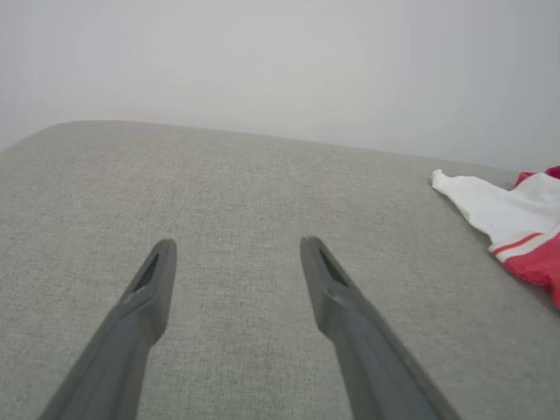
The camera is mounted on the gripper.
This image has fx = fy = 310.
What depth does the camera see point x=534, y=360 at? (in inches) 8.1
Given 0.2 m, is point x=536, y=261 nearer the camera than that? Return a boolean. False
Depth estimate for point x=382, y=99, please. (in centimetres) 55.0
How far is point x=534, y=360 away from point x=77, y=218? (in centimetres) 33.8
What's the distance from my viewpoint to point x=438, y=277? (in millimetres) 245
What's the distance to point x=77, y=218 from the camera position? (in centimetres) 24.3
